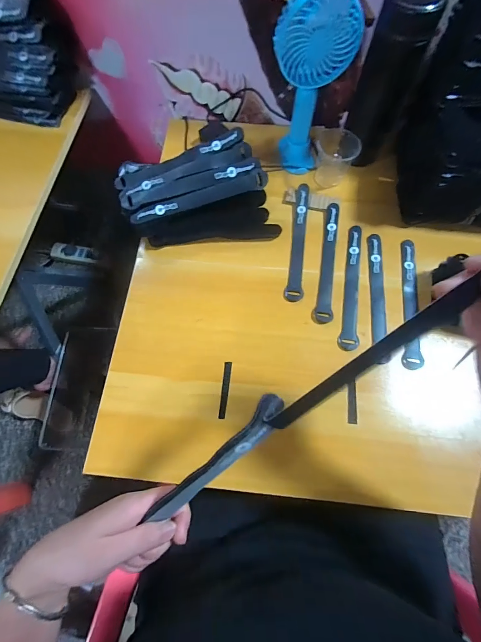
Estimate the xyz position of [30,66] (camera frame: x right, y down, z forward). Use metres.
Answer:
(-0.345, -0.418, 0.514)

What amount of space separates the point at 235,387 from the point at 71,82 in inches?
24.68

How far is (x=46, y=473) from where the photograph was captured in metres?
0.817

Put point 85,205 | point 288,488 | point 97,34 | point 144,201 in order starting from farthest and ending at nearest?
point 85,205 > point 97,34 > point 144,201 > point 288,488

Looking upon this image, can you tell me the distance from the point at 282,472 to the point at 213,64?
66.7cm

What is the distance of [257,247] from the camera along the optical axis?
0.484 metres

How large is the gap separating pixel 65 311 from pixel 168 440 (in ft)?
2.581

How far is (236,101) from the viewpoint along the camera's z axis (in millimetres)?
599

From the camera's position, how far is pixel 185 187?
0.456m

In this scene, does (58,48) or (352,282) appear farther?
(58,48)

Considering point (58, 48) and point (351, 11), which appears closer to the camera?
point (351, 11)

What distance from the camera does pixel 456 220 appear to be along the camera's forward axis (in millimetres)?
492

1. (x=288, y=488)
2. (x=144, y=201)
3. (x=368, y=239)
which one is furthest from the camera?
(x=368, y=239)

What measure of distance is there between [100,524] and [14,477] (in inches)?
31.00

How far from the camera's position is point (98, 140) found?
1017 millimetres

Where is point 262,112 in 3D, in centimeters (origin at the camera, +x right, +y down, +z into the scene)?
(4.4, -40.4, 60.7)

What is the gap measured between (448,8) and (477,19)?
65 mm

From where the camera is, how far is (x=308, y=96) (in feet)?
1.540

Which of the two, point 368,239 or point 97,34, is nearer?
point 368,239

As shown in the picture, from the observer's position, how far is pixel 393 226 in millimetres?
510

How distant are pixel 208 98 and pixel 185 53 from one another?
77 mm

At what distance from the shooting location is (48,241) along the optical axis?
3.461 feet

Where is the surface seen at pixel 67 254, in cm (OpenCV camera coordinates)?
(-57.8, -22.4, 104.6)
